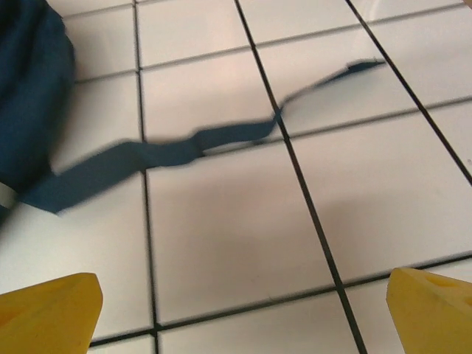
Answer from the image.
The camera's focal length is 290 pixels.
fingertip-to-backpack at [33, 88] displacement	5 in left / 2 in up / 5 in forward
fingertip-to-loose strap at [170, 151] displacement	2 in left / 0 in up / 5 in forward
